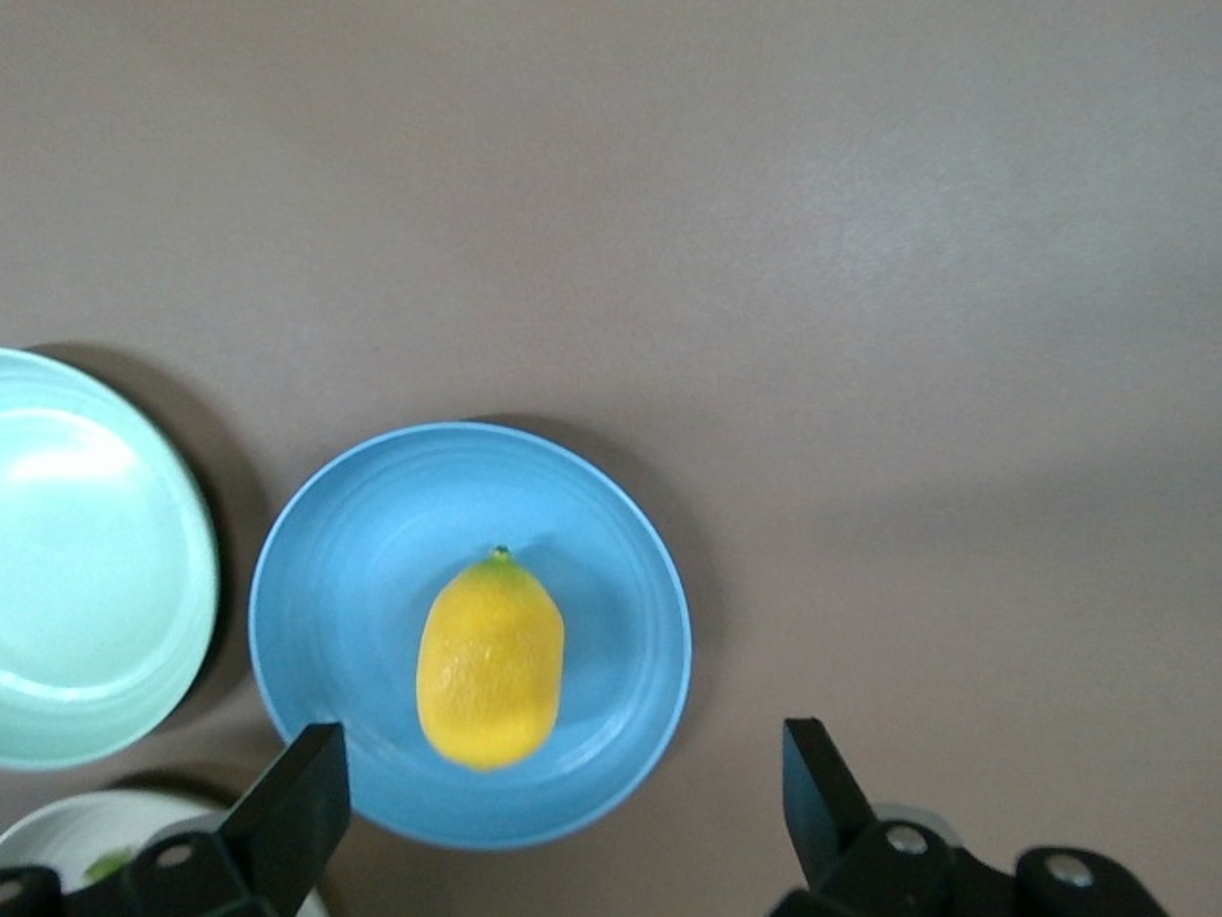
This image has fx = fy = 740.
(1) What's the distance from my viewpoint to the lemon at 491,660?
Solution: approximately 28.5 cm
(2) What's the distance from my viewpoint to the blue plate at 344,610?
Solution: approximately 33.9 cm
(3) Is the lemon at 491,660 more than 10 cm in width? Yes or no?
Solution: no
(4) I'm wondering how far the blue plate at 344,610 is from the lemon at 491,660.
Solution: approximately 9.4 cm
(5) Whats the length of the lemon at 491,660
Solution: approximately 8.8 cm
